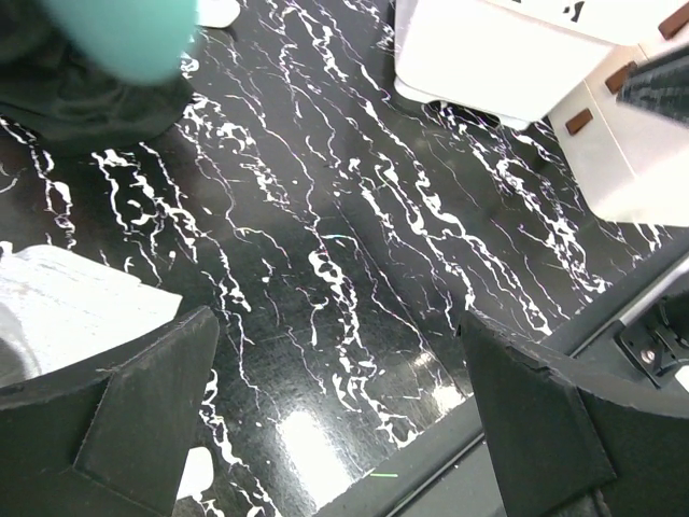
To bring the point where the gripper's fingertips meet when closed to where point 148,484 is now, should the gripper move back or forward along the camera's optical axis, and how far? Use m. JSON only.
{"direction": "back", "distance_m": 0.054}

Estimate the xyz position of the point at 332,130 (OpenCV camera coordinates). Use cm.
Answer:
(-1.7, -16.4, 52.3)

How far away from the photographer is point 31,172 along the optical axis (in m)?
0.396

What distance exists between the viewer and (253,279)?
40.5cm

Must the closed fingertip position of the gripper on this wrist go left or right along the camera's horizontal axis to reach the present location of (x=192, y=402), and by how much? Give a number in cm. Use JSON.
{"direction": "left", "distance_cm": 4.3}

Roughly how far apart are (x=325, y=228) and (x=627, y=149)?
0.403m

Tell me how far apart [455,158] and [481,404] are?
48.0 cm

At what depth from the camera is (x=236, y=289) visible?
39.5cm

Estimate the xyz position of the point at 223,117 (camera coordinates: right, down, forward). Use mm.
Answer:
(-143, -169, 488)

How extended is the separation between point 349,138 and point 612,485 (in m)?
0.498

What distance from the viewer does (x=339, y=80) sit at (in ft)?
1.875

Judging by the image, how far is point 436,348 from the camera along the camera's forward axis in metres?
0.421

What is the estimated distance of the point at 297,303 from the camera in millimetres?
405

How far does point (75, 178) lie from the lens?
0.405m

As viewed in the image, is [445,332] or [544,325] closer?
[445,332]

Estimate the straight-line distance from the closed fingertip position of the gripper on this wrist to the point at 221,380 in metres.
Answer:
0.244

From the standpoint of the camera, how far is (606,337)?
19.03 inches

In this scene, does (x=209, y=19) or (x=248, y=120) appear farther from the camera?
(x=209, y=19)

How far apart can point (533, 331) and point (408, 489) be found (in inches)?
8.67

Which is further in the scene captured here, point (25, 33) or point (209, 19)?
point (209, 19)

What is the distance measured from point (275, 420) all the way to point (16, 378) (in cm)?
19.9

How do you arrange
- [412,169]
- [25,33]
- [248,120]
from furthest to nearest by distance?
[412,169] > [248,120] > [25,33]

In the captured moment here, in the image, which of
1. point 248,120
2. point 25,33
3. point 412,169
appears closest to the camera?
point 25,33

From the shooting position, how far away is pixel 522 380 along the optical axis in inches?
3.89

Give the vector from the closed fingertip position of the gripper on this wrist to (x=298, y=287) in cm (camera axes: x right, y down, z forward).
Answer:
(-4.5, 0.5, 26.4)

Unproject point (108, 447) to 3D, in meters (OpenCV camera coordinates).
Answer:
(-0.045, 0.035, 0.079)

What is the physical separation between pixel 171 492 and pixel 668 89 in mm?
356
